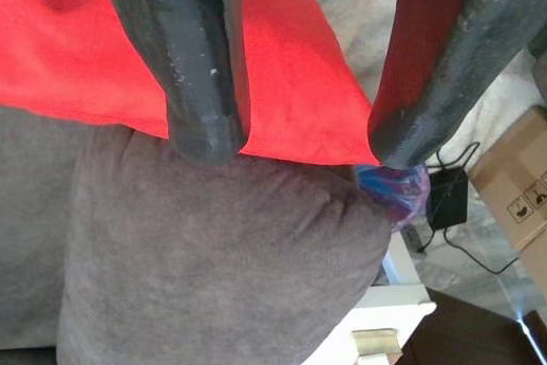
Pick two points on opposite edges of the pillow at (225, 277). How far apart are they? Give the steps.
Real size: about 26.7 cm
Edge pixels: (67, 261), (364, 291)
Size in pixels = sqrt((364 - 67)^2 + (291 - 261)^2) = 299 px
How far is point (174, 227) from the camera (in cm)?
29.6
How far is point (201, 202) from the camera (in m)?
0.292
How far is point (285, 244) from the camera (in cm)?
30.0
